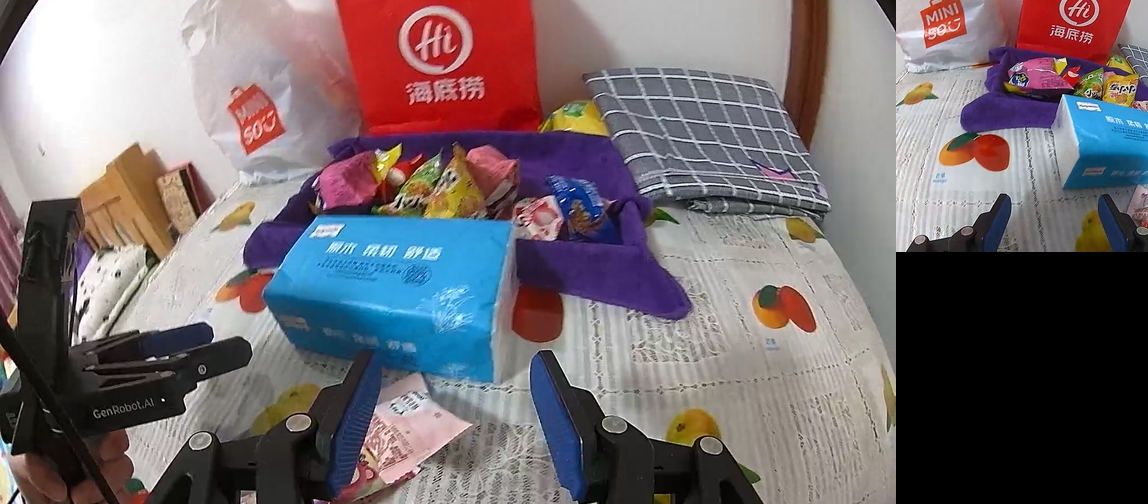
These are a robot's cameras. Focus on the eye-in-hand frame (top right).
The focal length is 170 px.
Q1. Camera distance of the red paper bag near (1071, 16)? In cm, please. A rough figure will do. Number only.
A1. 30

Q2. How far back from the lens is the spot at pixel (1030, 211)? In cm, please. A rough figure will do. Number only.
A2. 14

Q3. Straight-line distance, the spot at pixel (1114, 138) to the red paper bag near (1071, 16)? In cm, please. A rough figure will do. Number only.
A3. 29

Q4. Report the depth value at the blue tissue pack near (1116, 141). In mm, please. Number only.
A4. 137

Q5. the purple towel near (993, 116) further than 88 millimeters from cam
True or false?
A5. True.

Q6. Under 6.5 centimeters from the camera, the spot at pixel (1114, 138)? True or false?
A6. False.

